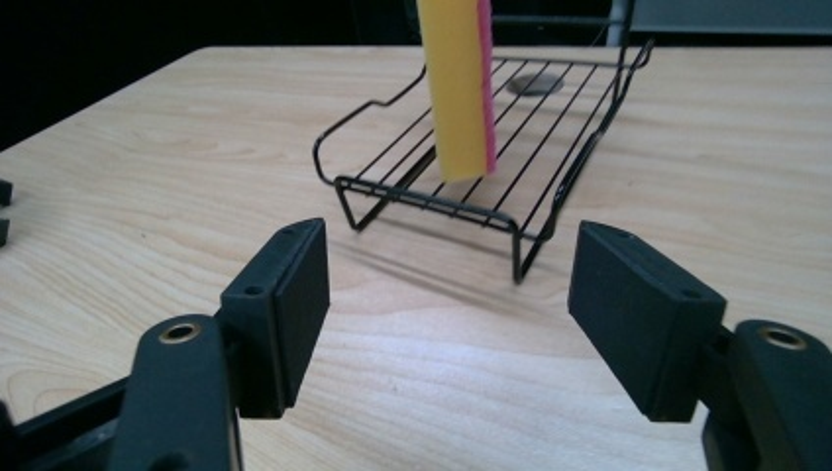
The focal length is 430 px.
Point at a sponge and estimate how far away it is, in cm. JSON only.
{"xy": [454, 20], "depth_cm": 17.5}
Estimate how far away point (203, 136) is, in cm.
42.1
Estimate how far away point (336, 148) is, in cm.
35.5
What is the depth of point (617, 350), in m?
0.086
